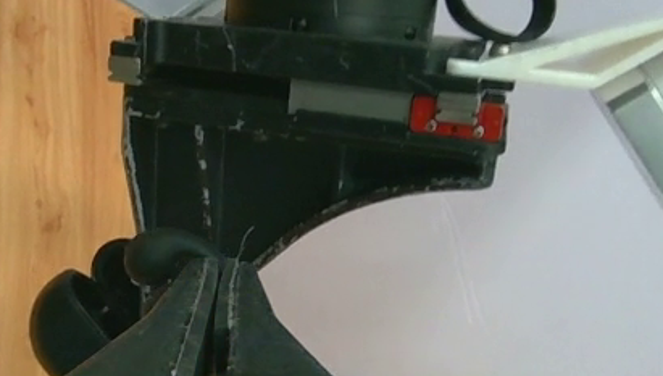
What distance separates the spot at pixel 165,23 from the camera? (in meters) 0.164 meters.
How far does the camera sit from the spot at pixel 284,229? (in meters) 0.198 meters.
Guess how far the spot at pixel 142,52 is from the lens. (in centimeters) 16.7 centimeters.
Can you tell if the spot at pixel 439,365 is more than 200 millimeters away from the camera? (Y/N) Y.
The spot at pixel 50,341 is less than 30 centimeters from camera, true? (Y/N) Y.
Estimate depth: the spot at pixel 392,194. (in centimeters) 18.1 centimeters.
